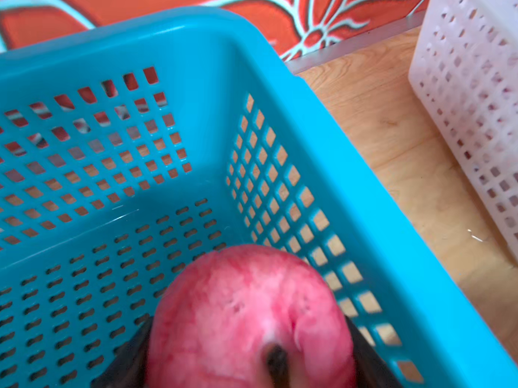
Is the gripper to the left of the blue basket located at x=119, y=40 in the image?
no
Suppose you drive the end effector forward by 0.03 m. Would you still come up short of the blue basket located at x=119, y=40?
yes
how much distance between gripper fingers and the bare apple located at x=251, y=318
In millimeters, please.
approx. 36 mm
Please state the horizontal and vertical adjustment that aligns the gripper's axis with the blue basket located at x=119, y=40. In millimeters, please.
58 mm left, 92 mm up
